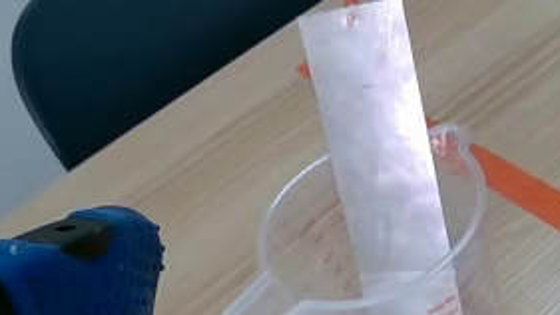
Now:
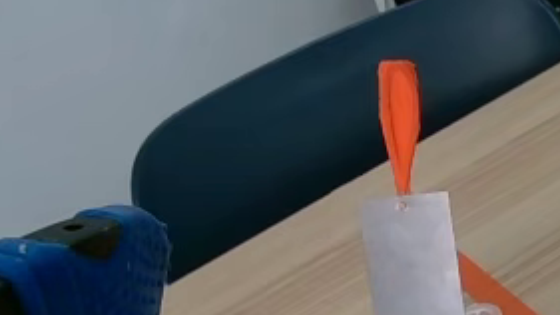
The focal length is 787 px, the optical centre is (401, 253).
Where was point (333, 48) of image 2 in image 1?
out of view
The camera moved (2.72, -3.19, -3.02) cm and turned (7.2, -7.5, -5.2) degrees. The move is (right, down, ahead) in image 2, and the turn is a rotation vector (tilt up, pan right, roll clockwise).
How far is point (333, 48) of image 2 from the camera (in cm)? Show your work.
Same point in image 1: out of view, so can't triangulate
Estimated depth ≈ 74.1 cm
